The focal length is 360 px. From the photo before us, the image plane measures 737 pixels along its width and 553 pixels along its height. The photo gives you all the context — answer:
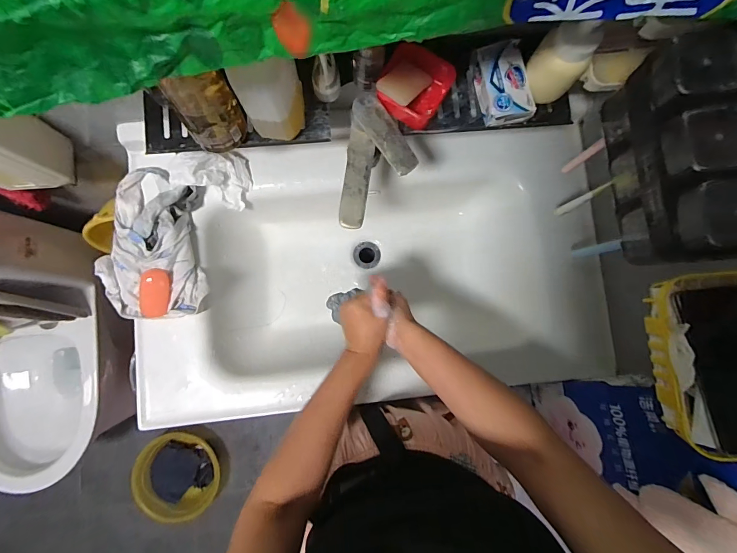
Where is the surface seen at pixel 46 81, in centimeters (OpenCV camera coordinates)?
(-22.0, -13.3, 24.3)

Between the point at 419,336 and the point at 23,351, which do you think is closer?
the point at 419,336

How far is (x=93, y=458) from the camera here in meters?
1.244

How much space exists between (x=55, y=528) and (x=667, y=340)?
5.922 ft

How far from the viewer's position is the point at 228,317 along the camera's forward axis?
0.658 meters

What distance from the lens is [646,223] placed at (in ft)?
1.242

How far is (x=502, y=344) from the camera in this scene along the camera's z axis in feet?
2.270

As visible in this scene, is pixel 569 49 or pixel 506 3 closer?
pixel 506 3

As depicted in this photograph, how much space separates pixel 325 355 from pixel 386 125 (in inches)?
16.20

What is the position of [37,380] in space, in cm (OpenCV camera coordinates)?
(-96.4, 30.5, 103.8)

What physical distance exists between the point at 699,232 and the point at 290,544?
492mm

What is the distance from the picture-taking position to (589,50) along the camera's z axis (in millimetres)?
410

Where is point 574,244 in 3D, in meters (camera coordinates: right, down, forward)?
(0.371, -0.058, 0.642)

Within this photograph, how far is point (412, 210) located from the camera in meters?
0.752

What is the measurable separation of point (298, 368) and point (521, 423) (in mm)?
379

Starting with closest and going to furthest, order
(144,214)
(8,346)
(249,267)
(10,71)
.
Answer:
(10,71), (144,214), (249,267), (8,346)

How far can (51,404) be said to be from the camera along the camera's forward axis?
104.6 centimetres

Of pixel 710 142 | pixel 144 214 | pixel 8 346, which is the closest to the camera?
pixel 710 142

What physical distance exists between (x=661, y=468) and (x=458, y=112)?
1.853 feet

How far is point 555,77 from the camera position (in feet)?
1.467

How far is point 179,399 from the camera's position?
0.580 metres

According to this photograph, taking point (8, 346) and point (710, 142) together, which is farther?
point (8, 346)

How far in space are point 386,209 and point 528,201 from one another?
0.901 feet
